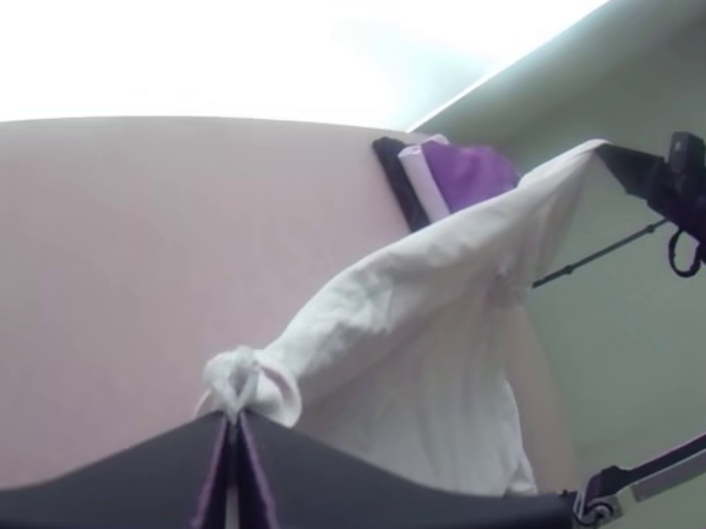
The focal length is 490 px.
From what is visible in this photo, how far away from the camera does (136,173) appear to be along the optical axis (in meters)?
0.335

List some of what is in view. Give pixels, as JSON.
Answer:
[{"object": "t-shirt", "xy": [422, 330]}]

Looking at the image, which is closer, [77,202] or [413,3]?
[77,202]

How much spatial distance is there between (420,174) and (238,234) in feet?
1.059

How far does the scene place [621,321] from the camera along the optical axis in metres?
1.787

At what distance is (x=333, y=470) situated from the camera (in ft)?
0.207

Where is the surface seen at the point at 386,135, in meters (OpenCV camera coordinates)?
(0.058, -0.199, 0.741)

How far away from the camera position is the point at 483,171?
0.694 metres

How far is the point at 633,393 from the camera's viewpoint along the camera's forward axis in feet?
5.782

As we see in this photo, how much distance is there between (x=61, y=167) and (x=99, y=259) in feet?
0.242

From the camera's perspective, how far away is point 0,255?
228mm

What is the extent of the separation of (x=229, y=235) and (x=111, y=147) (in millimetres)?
118

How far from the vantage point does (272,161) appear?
1.551 ft

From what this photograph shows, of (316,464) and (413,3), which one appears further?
(413,3)

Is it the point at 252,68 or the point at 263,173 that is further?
the point at 252,68

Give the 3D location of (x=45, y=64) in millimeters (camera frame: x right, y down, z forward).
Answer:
(-280, -202, 372)

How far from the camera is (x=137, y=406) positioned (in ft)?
0.853

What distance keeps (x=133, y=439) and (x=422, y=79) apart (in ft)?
2.983
